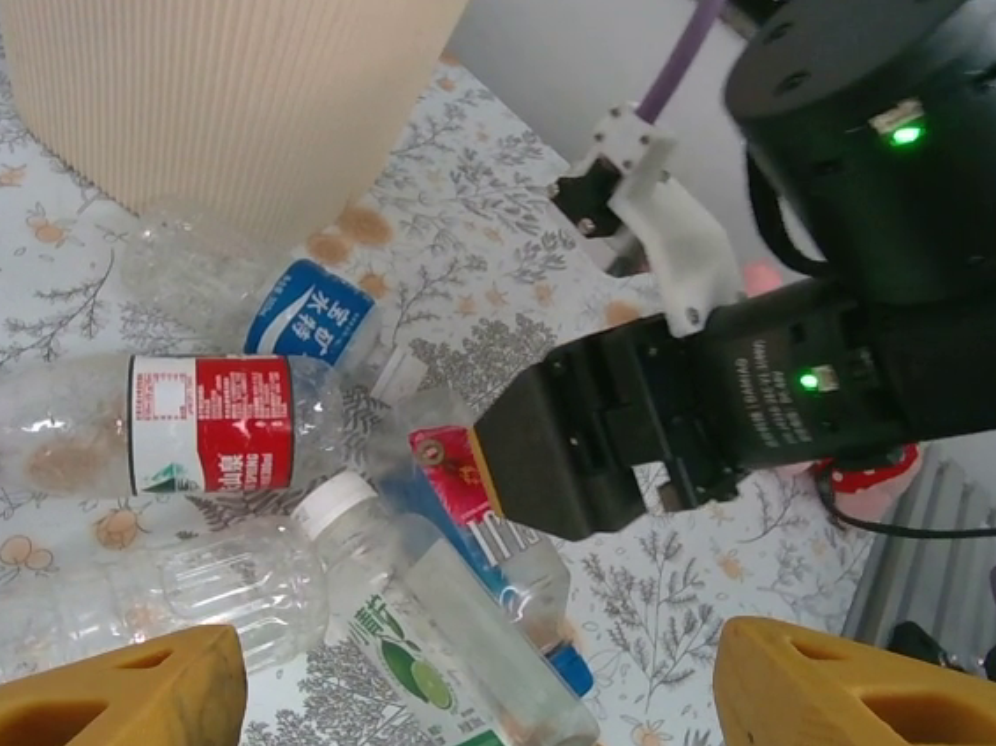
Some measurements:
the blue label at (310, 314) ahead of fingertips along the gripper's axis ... 0.259 metres
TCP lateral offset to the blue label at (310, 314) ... Left by 0.082 metres
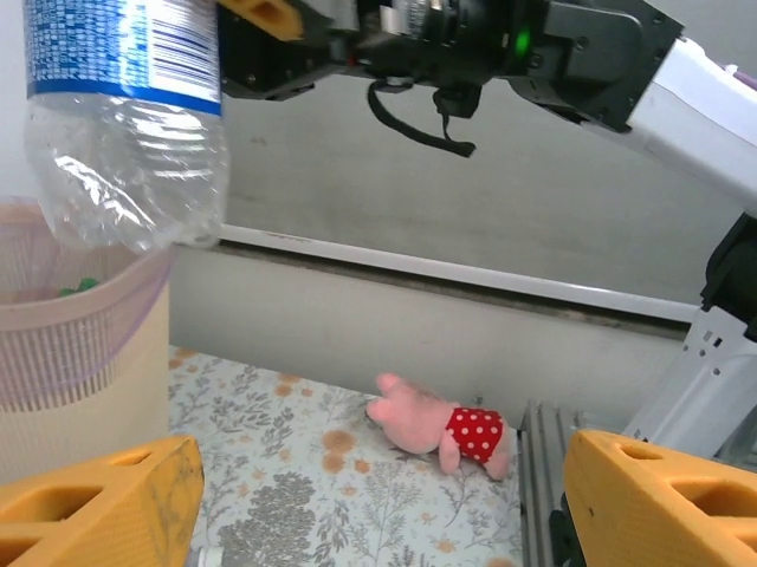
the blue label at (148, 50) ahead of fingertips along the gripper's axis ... 0.100 metres
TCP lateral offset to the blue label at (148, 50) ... Left by 0.077 metres
